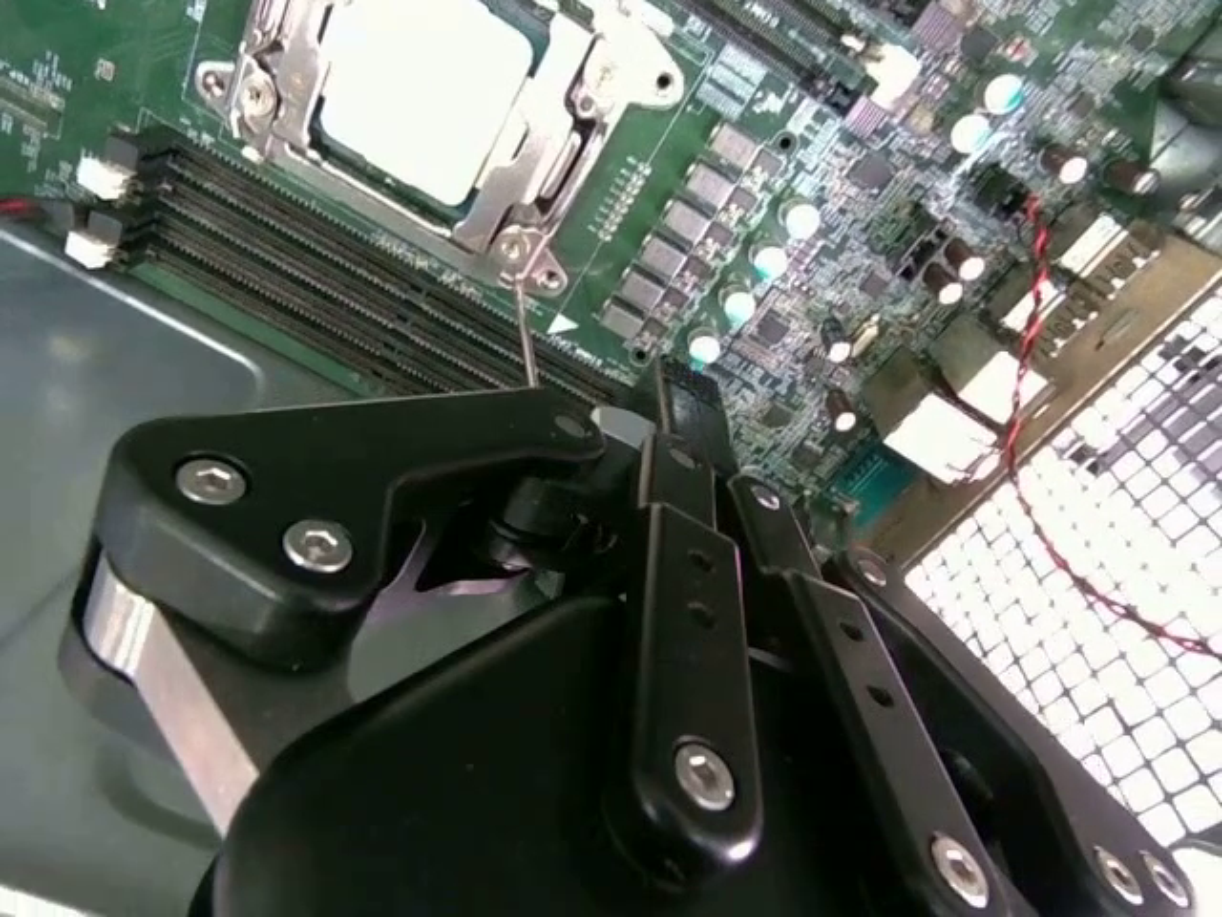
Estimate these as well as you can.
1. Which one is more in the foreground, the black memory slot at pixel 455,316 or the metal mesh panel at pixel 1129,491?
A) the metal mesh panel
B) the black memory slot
A
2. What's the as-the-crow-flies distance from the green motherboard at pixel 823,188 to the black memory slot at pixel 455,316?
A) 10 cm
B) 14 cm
A
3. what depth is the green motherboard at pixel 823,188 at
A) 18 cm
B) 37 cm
A
